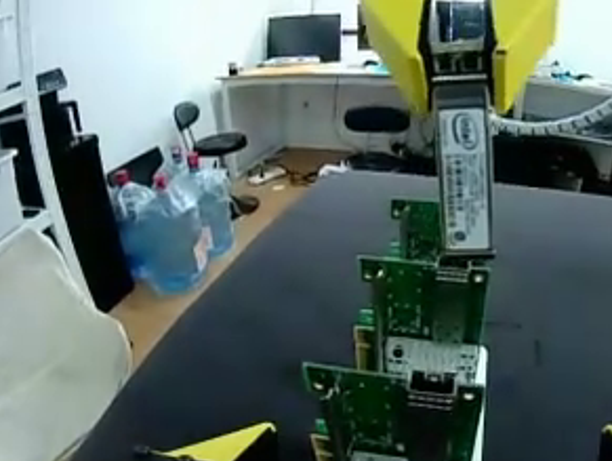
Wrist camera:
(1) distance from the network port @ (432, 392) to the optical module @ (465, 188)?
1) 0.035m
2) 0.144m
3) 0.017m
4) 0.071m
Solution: 4
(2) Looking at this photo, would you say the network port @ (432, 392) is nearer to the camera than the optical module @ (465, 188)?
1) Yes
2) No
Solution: 2
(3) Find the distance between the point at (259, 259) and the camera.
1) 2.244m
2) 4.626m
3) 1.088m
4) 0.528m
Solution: 4
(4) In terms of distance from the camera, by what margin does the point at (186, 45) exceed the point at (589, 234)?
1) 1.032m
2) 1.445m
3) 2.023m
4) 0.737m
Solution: 3
